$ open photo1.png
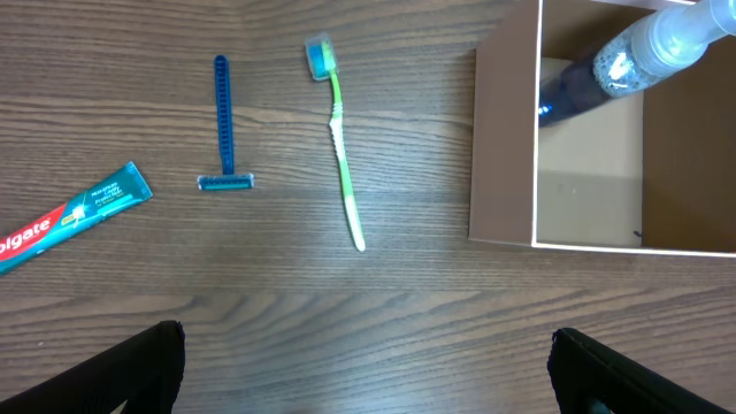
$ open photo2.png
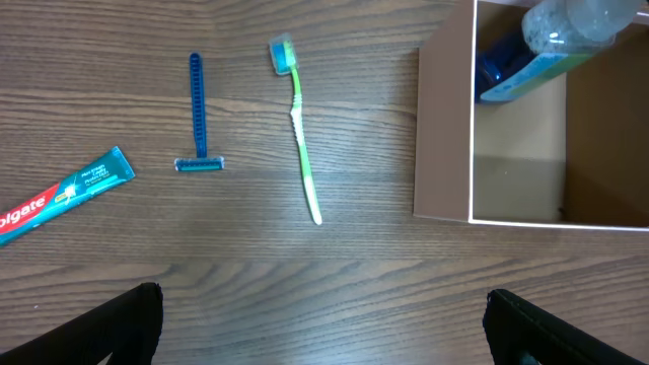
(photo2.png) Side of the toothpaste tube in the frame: left.
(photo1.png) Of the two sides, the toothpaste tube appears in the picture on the left.
